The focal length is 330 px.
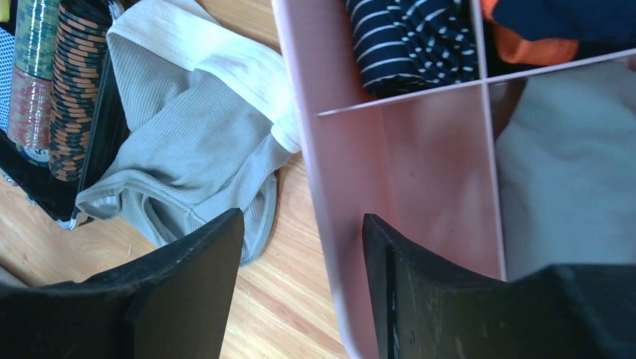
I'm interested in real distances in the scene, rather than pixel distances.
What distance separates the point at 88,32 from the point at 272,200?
6.64 inches

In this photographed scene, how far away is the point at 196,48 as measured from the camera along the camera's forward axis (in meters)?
0.217

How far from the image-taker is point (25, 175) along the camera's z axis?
0.305 m

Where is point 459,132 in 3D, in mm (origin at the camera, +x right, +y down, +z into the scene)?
(74, -25, 172)

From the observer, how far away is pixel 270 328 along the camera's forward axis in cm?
26.8

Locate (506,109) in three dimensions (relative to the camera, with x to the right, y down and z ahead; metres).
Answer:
(0.096, -0.035, 0.165)

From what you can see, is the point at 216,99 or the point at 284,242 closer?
the point at 216,99

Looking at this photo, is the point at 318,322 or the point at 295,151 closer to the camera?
the point at 295,151

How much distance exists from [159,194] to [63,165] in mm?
99

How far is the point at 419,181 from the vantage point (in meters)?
0.187

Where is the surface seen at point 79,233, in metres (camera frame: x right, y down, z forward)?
(-0.261, 0.059, 0.350)

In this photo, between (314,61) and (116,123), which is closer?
(314,61)

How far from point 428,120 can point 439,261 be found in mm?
110

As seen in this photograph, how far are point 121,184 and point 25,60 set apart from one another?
114mm

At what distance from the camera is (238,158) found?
0.212m

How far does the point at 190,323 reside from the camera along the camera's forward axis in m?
0.088

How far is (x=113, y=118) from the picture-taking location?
25.4 centimetres

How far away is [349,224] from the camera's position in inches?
5.54

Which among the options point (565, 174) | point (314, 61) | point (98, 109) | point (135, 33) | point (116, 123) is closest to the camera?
point (314, 61)

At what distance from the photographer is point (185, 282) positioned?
0.279ft

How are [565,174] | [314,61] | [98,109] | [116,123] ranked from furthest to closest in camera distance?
[116,123] > [98,109] > [565,174] > [314,61]

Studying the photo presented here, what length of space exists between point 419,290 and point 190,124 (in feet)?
0.610

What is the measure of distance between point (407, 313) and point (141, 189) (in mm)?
242
